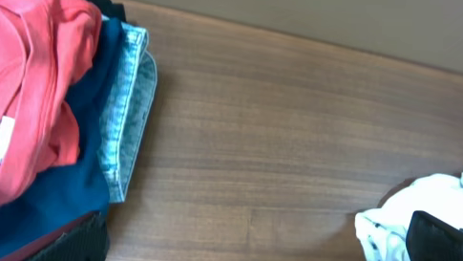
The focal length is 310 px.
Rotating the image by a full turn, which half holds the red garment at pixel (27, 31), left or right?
left

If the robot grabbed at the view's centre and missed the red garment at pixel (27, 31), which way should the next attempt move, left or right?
left

